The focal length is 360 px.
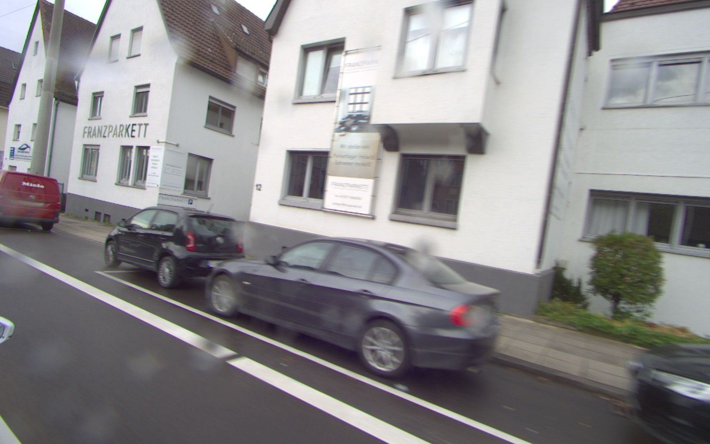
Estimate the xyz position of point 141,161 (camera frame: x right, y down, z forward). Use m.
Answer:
(-11.71, -3.71, 19.90)

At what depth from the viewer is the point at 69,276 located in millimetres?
6855

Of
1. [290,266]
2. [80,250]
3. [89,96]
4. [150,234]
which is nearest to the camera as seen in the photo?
[290,266]

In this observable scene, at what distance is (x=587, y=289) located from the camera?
1119 cm

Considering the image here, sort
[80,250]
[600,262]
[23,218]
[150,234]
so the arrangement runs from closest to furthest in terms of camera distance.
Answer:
1. [150,234]
2. [600,262]
3. [80,250]
4. [23,218]

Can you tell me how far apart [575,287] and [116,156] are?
20266 mm

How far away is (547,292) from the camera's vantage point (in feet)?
28.7

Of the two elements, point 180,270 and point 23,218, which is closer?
point 180,270

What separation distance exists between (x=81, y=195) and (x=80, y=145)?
2.81 m

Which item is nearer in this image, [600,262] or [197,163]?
[600,262]

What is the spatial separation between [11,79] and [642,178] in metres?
48.1

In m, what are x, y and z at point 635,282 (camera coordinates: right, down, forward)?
(6.47, 1.12, 8.46)

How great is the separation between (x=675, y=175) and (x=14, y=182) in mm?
20628

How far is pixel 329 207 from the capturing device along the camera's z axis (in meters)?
10.5

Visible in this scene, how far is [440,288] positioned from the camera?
3894 millimetres

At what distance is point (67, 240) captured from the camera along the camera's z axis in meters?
11.9

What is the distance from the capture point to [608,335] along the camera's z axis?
22.1 ft

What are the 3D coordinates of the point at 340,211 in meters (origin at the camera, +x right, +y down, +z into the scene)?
(-0.46, -0.56, 10.36)

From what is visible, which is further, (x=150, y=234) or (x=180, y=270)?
(x=150, y=234)

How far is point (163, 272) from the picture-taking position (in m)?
6.87

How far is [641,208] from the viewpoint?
36.1 ft

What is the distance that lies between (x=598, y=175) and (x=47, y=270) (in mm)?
14185

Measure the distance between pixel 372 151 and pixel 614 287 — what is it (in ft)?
21.7
